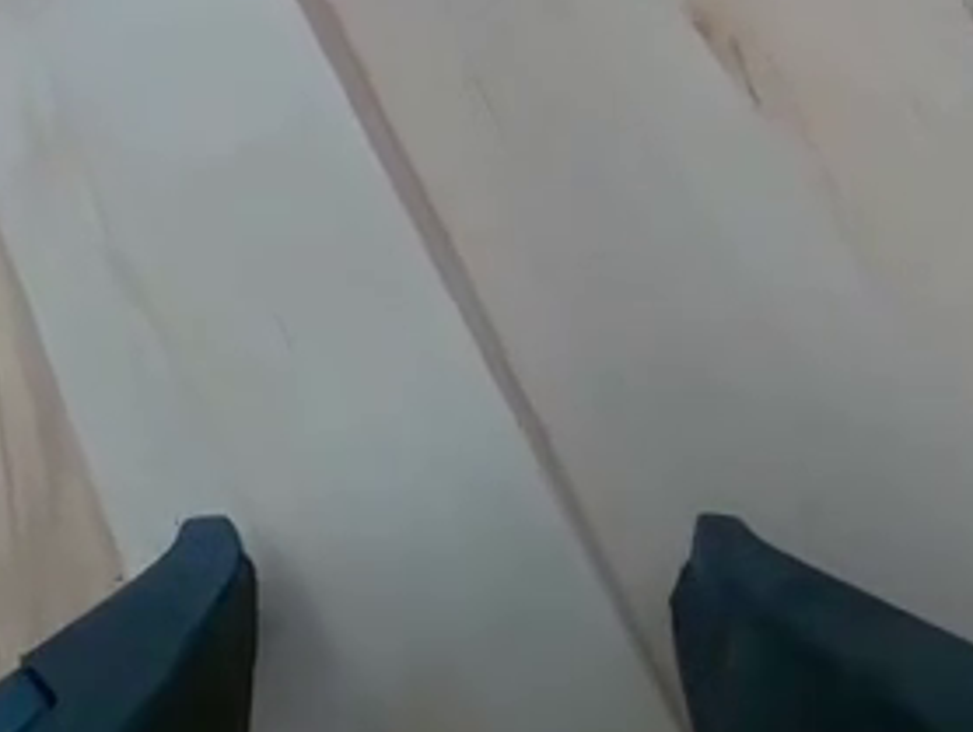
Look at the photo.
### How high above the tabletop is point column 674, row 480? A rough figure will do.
around 0 mm

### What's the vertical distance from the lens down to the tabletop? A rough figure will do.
around 113 mm

